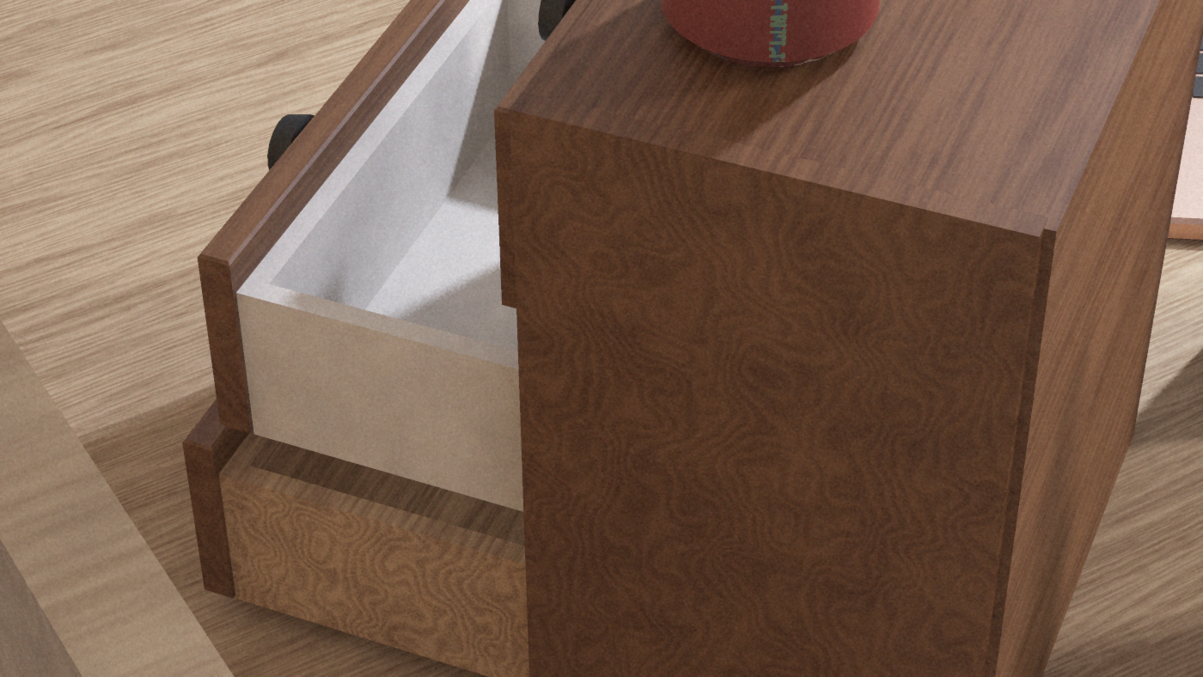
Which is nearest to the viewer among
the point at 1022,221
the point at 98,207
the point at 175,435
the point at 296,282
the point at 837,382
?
the point at 1022,221

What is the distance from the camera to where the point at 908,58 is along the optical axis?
0.773 metres

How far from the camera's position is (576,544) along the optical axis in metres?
0.860

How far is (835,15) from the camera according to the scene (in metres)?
0.757

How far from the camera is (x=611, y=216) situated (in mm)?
765

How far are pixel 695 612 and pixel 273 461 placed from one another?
0.609 feet

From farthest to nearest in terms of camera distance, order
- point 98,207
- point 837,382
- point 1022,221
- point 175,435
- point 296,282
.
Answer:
1. point 98,207
2. point 175,435
3. point 296,282
4. point 837,382
5. point 1022,221

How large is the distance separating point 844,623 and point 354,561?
0.194m

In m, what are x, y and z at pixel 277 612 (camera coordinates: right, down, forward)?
(-0.121, 0.102, 0.985)

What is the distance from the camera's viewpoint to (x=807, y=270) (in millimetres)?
749

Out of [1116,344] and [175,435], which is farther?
[175,435]

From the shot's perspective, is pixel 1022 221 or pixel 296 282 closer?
pixel 1022 221

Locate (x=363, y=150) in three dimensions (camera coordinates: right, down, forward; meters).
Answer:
(-0.084, -0.066, 0.931)

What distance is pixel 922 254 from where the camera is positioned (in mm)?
729

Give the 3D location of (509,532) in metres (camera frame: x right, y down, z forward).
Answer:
(-0.035, 0.073, 0.999)

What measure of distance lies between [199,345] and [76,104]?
0.188 metres

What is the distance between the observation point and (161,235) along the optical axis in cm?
115.5

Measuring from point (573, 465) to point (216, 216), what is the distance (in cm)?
37.7

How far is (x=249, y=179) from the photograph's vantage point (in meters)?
1.185

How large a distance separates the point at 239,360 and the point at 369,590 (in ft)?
0.349

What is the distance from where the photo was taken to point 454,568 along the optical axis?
3.011ft

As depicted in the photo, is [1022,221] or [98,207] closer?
[1022,221]

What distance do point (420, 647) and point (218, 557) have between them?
8.1 centimetres
